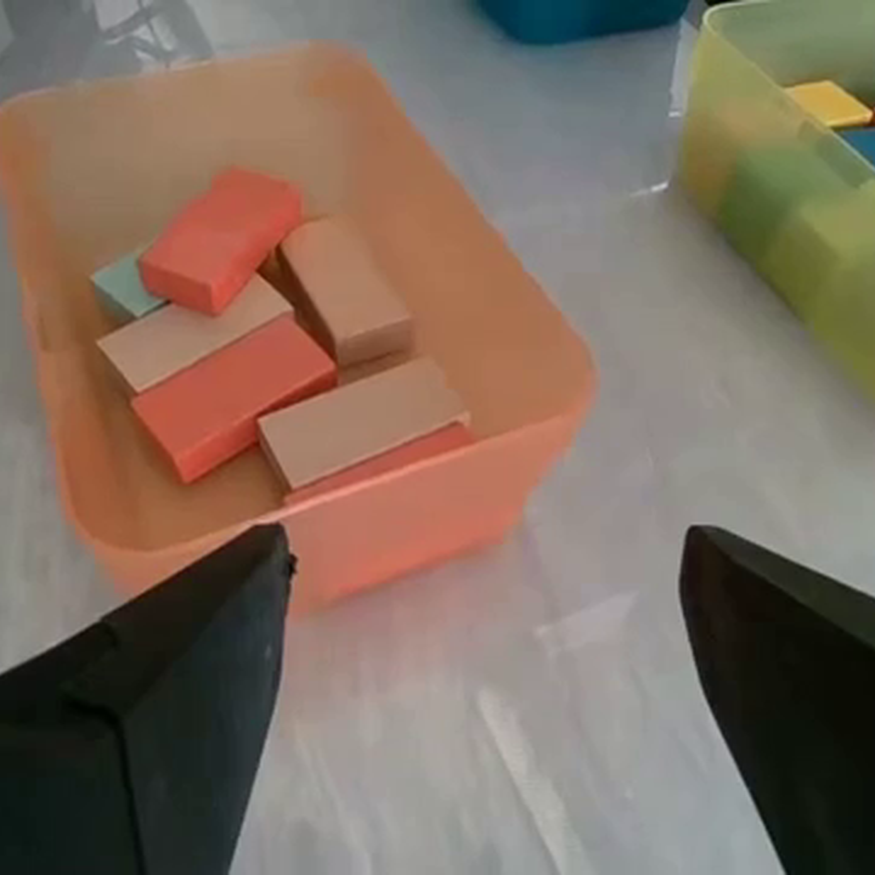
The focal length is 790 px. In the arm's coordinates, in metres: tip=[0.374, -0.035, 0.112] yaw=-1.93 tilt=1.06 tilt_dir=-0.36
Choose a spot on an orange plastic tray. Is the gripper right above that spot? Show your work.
Orange plastic tray: pixel (110, 149)
Going straight down, the gripper lands at: (442, 803)
Offset right in the image: about -0.112 m
Offset up in the image: about 0.194 m
Image right, in the arm's axes = (cos(yaw), sin(yaw)) = (cos(-1.93), sin(-1.93)) = (-0.352, -0.936)
Image up, in the arm's axes = (-sin(yaw), cos(yaw)) = (0.936, -0.352)
Move = offset right * image right + offset up * image up = -0.112 * (-0.352, -0.936) + 0.194 * (0.936, -0.352) = (0.221, 0.037) m
Goal = tip + move = (0.374, -0.035) + (0.221, 0.037) = (0.595, 0.002) m
Distance to move = sqrt(0.221^2 + 0.037^2) = 0.224 m
Lined up (within 0.02 m)? 0.224 >= 0.02, so no
